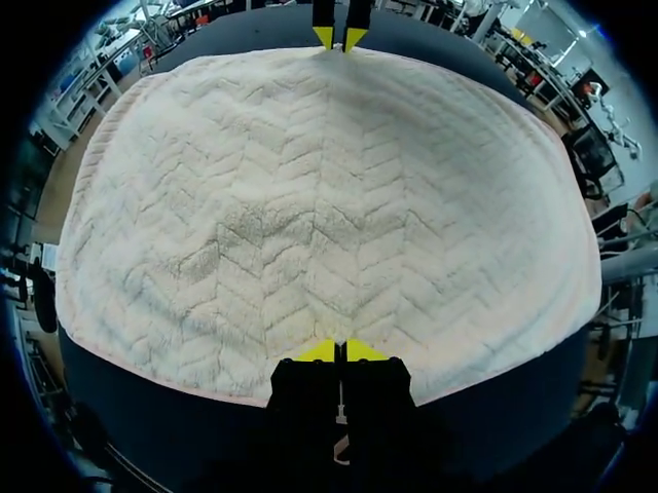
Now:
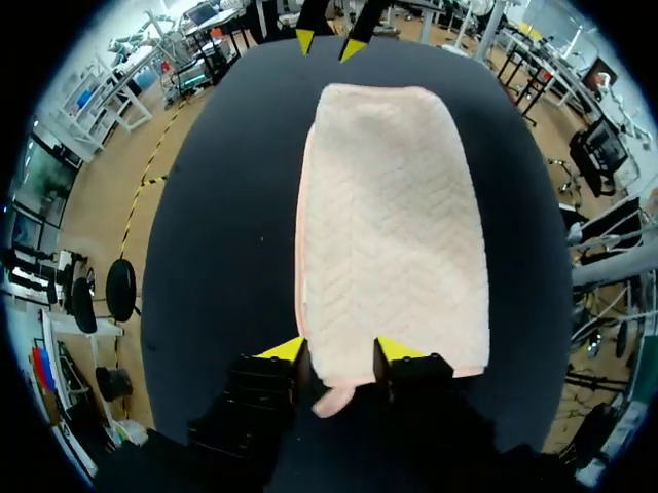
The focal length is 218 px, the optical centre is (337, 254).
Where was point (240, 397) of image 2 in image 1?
on the gripper
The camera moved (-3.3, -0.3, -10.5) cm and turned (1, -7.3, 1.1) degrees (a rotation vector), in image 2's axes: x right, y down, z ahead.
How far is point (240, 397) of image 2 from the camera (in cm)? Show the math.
In image 1: it moves with the camera, so can't triangulate
Depth ≈ 6.4 cm
